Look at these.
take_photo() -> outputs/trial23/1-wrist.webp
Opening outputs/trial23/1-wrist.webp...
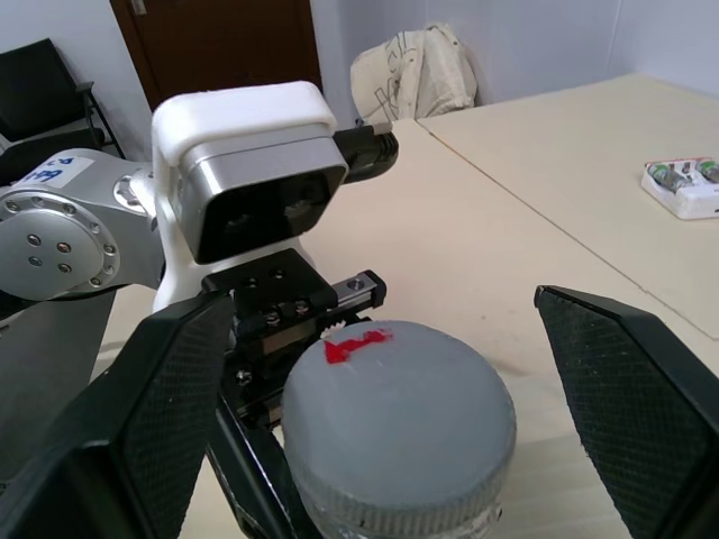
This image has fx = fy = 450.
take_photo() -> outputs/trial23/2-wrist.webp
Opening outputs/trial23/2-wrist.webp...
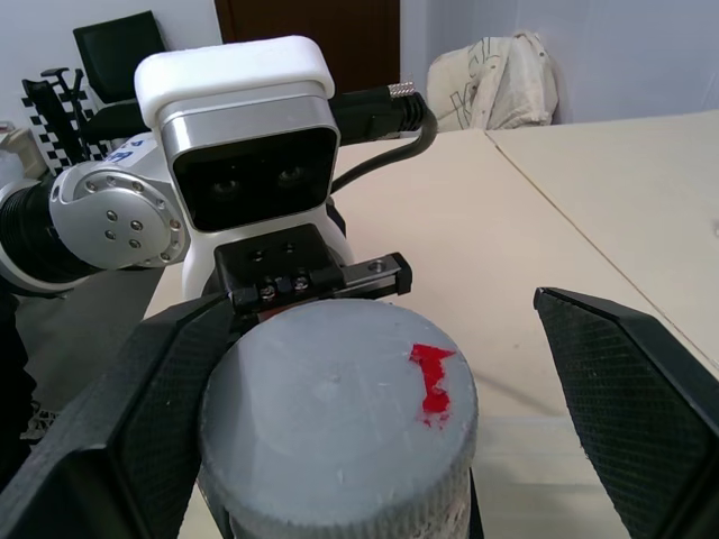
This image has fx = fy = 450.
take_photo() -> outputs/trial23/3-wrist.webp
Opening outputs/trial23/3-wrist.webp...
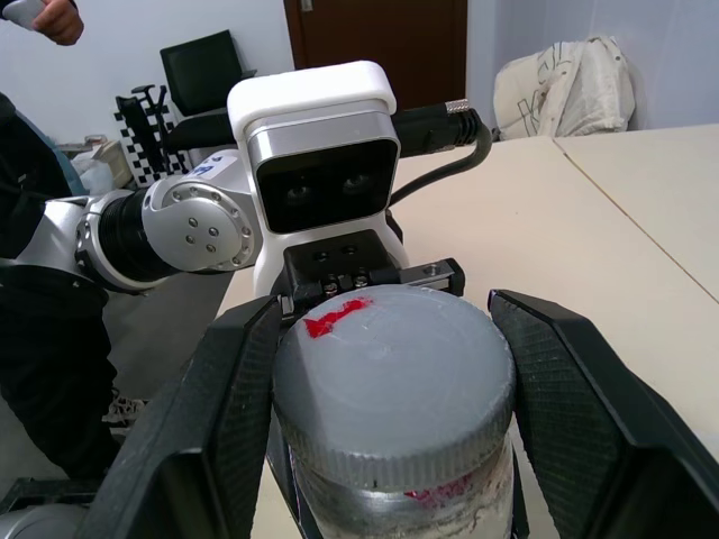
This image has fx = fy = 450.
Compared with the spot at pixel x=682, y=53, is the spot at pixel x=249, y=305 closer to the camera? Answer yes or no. yes
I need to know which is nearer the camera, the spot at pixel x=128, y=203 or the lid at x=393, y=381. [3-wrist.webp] lid at x=393, y=381
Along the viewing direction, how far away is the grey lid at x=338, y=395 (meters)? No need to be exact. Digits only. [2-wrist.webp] 0.08
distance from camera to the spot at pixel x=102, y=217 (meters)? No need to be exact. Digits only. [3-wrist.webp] 0.26
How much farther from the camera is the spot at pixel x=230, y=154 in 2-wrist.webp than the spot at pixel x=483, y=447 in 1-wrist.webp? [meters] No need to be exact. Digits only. 0.03
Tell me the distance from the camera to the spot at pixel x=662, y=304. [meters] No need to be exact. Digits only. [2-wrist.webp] 0.34
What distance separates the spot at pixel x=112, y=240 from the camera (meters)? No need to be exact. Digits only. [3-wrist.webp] 0.26
